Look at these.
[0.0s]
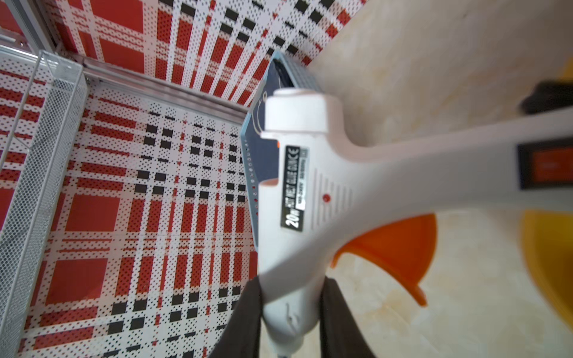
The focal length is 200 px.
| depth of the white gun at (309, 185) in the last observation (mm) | 67 |
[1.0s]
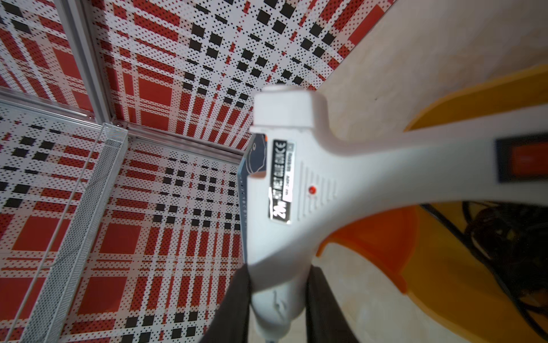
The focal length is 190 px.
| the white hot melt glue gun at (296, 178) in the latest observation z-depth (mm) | 68 |
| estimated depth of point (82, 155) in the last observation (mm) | 487 |
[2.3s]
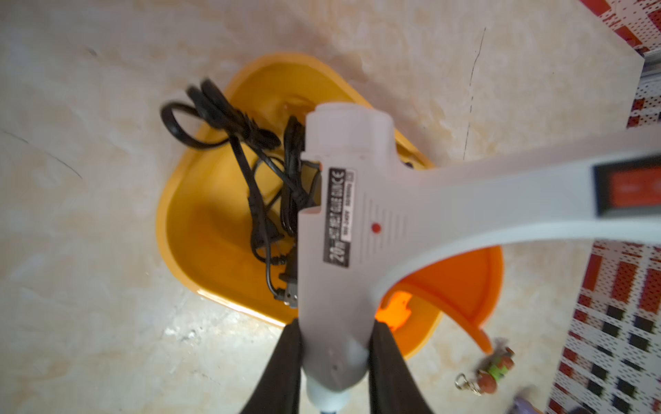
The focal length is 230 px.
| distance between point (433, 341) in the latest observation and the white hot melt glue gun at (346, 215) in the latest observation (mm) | 330 |
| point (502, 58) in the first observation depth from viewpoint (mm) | 174 |
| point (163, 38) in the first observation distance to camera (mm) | 401 |
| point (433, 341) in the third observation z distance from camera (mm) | 316 |
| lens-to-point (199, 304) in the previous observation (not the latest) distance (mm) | 524 |
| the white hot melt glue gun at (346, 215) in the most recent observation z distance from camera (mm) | 66 |
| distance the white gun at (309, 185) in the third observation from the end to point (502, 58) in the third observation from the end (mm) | 231 |
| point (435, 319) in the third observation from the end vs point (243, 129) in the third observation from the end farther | point (243, 129) in the third observation from the end |
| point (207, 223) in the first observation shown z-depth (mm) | 519 |
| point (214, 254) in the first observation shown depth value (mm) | 513 |
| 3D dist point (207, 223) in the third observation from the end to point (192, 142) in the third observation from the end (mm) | 207 |
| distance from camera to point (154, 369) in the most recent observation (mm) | 204 |
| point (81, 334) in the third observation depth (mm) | 183 |
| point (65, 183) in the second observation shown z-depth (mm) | 452 |
